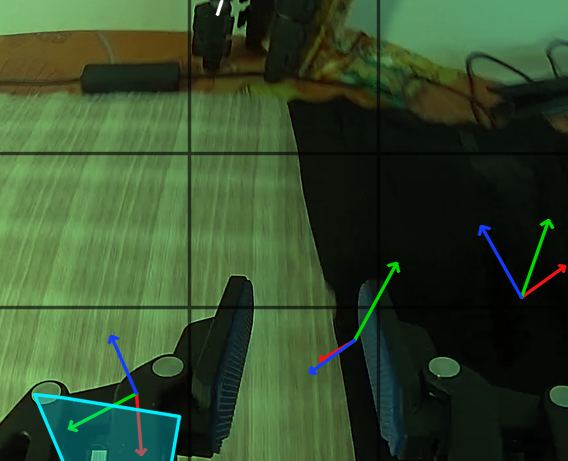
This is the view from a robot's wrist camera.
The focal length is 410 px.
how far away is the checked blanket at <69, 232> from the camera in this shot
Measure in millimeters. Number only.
180
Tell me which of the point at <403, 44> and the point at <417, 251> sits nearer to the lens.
point at <417, 251>
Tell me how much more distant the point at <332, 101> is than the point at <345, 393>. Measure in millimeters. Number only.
74
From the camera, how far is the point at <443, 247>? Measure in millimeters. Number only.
192
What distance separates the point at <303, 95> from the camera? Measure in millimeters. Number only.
254
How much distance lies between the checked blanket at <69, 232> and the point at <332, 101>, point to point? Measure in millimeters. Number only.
163
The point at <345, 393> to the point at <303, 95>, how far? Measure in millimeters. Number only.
181
